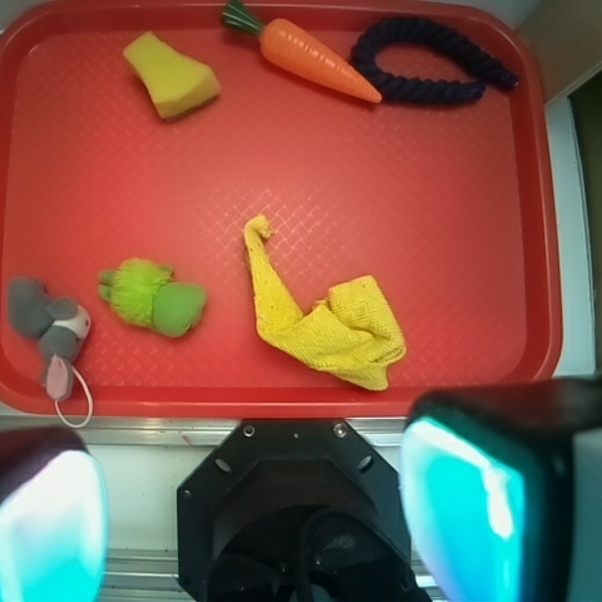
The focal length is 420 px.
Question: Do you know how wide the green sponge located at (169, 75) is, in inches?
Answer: 1.5 inches

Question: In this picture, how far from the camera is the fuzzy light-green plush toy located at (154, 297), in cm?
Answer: 26.8 centimeters

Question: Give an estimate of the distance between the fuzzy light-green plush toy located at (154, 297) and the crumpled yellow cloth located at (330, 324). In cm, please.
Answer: 11.3 centimeters

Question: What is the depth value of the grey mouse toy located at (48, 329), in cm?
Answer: 26.2 centimeters

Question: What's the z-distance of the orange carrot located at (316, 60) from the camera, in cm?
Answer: 28.7 centimeters

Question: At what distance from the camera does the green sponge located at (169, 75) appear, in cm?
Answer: 28.4 centimeters

